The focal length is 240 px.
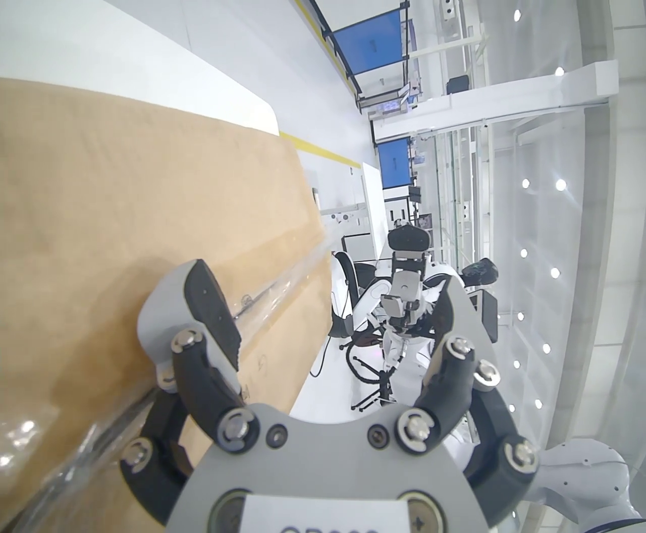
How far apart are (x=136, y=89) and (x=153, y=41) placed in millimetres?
79

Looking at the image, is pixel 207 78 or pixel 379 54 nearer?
pixel 207 78

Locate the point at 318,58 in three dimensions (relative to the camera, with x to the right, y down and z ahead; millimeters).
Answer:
(-136, -2571, 2867)

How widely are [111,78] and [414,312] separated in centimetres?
44.6

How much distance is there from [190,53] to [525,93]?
6353 mm

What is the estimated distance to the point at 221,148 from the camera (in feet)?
0.53

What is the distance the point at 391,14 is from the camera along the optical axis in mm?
2895

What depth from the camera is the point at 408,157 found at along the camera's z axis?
20.851 feet

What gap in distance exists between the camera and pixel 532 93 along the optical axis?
422.4 cm

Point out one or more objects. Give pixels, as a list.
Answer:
- tape (282, 288)

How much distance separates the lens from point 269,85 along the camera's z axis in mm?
1792

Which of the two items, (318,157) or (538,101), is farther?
(538,101)

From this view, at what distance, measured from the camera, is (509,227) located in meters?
5.86

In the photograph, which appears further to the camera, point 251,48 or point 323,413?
point 323,413

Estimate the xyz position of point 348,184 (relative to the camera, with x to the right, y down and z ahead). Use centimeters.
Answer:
(31.8, -131.2, 384.6)

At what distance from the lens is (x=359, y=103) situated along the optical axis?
524.9 centimetres

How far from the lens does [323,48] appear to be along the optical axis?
3060mm

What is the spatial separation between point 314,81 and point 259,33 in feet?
3.83
